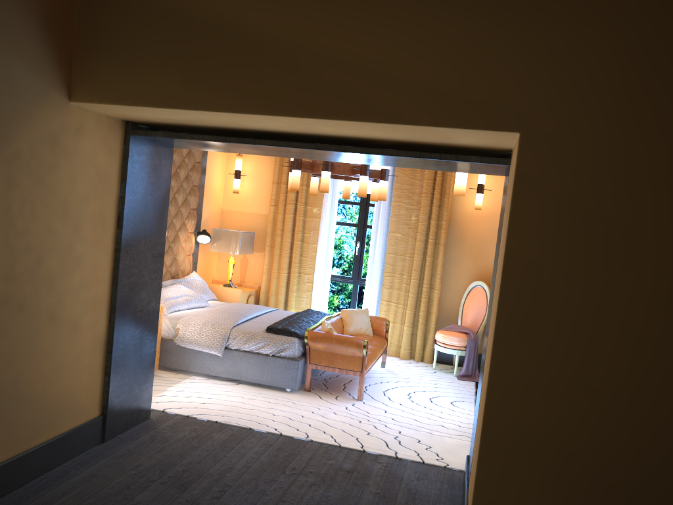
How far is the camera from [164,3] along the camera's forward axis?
317 cm

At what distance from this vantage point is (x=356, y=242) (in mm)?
8131

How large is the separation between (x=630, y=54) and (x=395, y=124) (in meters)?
1.10

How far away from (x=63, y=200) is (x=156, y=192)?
0.93 metres

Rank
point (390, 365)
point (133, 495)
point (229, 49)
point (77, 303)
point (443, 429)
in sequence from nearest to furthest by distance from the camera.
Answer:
point (229, 49)
point (133, 495)
point (77, 303)
point (443, 429)
point (390, 365)

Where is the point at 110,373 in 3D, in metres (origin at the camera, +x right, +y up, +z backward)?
(-1.54, -0.75, -3.99)

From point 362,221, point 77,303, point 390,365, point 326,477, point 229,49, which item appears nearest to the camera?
point 229,49

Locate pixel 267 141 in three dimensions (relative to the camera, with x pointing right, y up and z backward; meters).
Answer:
(-0.43, 0.77, -3.65)

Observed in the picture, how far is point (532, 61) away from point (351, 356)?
3.47 meters

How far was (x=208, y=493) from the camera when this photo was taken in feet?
11.4

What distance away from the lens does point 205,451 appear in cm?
407

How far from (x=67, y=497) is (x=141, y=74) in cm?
239

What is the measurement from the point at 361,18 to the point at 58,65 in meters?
1.69

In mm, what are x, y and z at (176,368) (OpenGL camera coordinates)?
(-1602, -1038, -5833)

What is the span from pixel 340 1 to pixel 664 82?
158 centimetres

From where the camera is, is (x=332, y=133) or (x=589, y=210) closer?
(x=589, y=210)

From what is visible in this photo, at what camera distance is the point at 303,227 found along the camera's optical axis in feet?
25.9

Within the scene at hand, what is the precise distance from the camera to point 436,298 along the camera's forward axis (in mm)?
7460

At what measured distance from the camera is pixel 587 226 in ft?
8.94

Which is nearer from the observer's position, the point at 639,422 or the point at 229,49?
the point at 639,422

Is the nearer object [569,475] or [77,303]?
[569,475]

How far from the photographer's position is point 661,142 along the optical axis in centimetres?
264

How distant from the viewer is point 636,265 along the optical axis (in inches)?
106
